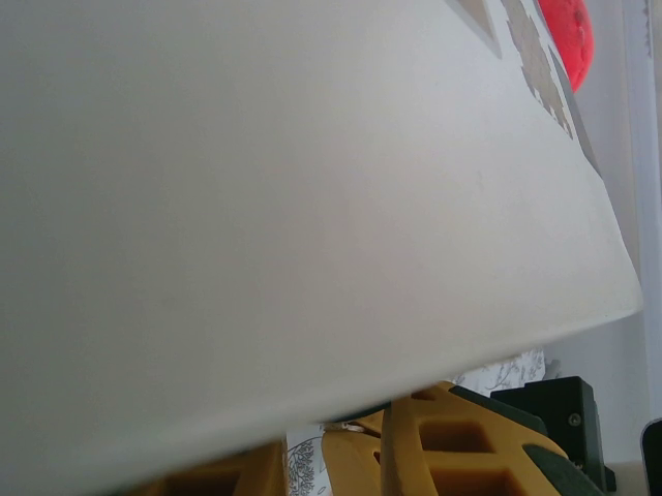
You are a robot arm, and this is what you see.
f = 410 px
Query: Find the depth of point (x=264, y=160). Measure in inches. Digits only.
Result: 1.9
Query: the camera and point (x=563, y=372) less than 40 in apart? (Y/N)
Result: Y
Query: Compute the depth of point (x=598, y=101) in camera coordinates. Measure in inches. Digits only.
Result: 21.7
